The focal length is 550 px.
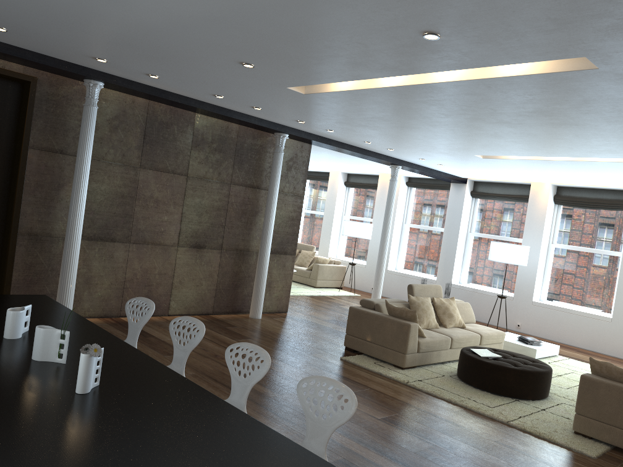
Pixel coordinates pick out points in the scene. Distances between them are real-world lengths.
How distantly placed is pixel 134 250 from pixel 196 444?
5489 mm

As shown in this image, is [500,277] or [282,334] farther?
[500,277]

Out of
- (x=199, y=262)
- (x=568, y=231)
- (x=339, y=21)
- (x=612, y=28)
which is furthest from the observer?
(x=568, y=231)

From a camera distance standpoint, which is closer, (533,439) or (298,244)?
(533,439)

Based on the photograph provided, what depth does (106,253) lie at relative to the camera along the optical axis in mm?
7039

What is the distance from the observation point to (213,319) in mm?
8035

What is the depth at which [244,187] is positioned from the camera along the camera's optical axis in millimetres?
8424

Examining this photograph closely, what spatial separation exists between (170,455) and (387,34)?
2.95 m

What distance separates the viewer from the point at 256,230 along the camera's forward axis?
8.69 metres

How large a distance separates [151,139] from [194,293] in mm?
2301

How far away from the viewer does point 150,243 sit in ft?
24.4

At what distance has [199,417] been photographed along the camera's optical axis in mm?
2462

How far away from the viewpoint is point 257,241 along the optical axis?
28.6 feet

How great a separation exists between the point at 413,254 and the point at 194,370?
8.68 meters

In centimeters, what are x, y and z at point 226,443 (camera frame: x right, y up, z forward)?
(-35, -86, 224)

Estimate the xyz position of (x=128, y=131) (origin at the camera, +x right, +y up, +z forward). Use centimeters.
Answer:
(-236, 131, 704)

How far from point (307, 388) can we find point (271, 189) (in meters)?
5.69

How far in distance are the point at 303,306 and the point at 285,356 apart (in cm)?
374

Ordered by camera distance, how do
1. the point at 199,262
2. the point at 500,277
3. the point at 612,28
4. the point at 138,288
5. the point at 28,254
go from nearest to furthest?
the point at 612,28 → the point at 28,254 → the point at 138,288 → the point at 199,262 → the point at 500,277

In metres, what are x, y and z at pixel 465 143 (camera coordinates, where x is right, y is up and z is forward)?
(2.11, 1.24, 7.53)

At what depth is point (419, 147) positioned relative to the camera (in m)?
8.50

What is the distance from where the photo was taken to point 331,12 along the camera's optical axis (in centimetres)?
348
